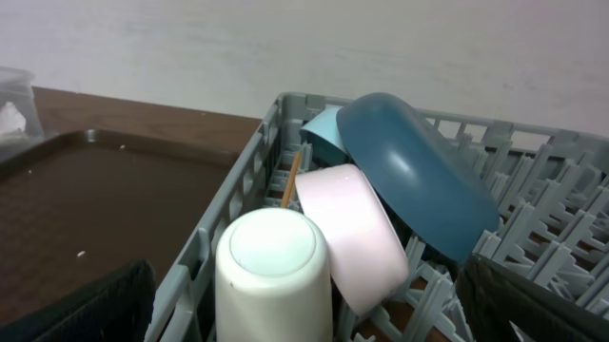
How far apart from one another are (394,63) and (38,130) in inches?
22.48

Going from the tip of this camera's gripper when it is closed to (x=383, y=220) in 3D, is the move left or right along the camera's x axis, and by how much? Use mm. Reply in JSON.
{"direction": "right", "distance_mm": 56}

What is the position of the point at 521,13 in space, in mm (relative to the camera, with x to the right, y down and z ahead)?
(350, -248, 486)

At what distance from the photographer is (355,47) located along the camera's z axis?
1.772 ft

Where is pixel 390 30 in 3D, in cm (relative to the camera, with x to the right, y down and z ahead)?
(15.1, -23.5, 52.0)

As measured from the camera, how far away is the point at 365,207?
21.3 cm

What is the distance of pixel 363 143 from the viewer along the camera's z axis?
0.26 metres

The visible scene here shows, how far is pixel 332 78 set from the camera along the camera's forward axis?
570mm

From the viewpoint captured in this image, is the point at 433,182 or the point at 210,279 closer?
the point at 210,279

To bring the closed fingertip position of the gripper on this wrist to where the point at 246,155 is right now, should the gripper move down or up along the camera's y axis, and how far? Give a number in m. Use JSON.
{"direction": "up", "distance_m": 0.048}

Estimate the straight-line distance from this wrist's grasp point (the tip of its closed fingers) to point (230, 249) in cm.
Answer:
7.1

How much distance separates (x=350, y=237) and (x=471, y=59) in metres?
0.48

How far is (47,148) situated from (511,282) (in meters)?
0.55

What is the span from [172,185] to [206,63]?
0.29 m

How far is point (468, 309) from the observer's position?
0.281 ft

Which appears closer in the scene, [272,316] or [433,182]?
[272,316]

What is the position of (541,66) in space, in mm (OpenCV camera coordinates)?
(407, -176, 518)

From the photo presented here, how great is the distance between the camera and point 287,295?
0.14 meters

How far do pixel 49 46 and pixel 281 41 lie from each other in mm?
470

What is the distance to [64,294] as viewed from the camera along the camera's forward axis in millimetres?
256

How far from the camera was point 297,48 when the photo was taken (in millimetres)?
553

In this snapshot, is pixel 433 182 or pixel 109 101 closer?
pixel 433 182

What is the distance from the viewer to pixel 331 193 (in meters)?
0.22

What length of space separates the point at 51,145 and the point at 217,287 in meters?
0.43

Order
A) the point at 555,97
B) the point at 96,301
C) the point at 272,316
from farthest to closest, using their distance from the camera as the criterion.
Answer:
the point at 555,97, the point at 272,316, the point at 96,301

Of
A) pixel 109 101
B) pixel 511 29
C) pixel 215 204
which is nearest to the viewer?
pixel 215 204

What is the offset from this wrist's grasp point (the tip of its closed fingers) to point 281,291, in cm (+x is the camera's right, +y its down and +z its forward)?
(-0.9, 2.2, 4.8)
